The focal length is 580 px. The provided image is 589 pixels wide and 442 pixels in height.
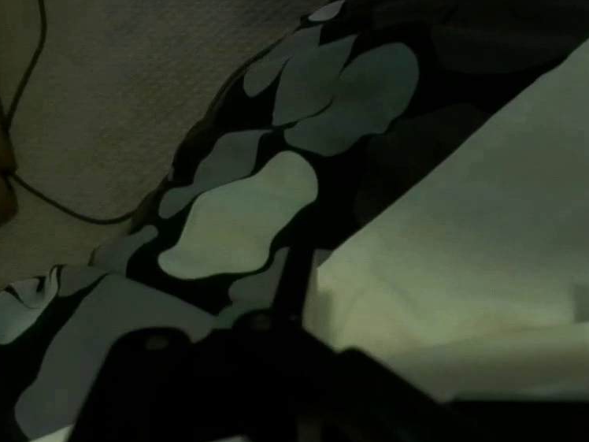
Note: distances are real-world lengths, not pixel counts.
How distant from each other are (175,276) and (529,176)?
0.526ft

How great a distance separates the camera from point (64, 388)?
0.854 ft

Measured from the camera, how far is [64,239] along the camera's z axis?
113.3 cm

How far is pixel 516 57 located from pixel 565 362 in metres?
0.138

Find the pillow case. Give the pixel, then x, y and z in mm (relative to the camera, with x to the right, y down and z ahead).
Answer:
[563, 183], at (104, -14, 213)

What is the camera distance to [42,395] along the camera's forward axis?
0.265 metres

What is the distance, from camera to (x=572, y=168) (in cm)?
21.4

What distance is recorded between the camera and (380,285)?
0.218 meters

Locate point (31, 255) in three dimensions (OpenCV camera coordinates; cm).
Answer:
(-48.6, 6.4, 114.3)

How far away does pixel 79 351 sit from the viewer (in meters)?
0.274

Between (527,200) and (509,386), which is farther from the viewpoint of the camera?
(527,200)

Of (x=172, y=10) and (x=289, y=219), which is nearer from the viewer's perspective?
(x=289, y=219)

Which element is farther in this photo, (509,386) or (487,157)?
(487,157)

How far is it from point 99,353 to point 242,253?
0.075m

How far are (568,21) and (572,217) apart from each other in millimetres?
94

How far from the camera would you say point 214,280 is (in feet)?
0.835

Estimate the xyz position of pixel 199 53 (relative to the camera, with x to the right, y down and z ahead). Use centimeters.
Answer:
(-18.2, -32.6, 114.7)

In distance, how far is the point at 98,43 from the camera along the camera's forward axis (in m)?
1.204
